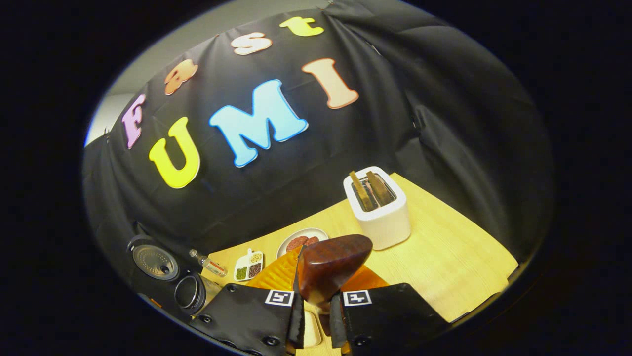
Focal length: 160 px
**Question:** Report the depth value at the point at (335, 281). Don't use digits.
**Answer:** sixty-one millimetres

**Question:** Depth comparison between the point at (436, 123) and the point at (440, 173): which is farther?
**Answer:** the point at (440, 173)

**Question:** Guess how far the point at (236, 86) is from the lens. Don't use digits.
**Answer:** five hundred three millimetres

